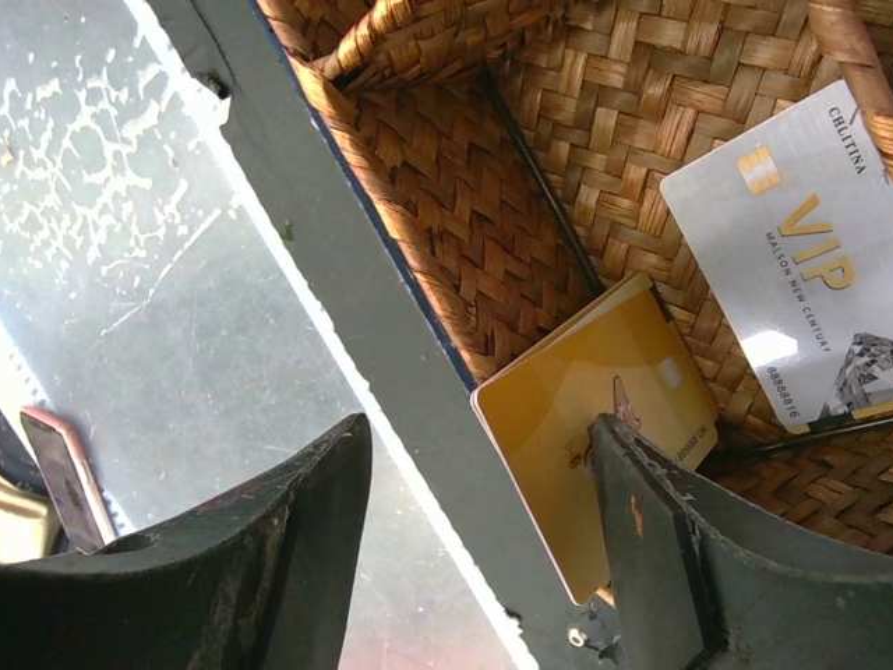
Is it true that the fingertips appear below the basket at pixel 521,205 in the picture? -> Yes.
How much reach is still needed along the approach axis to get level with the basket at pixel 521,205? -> Around 0.071 m forward.
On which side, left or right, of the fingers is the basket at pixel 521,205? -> Hmm, right.
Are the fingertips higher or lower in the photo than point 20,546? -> In the photo, the fingertips appear higher than point 20,546.
